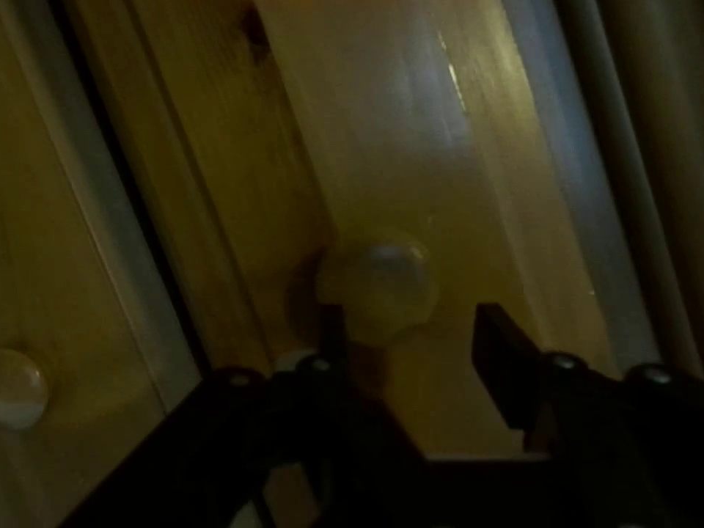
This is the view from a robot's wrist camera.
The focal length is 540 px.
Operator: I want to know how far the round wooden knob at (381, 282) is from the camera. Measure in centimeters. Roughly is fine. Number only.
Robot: 18
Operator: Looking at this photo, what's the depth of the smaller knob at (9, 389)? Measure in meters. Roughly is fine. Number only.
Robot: 0.27
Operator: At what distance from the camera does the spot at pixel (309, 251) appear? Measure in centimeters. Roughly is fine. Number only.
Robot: 19
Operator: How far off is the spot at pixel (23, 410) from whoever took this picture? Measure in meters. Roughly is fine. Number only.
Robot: 0.27
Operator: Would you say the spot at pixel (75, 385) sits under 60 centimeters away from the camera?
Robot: Yes
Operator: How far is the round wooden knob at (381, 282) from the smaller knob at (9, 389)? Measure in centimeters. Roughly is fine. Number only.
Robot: 22
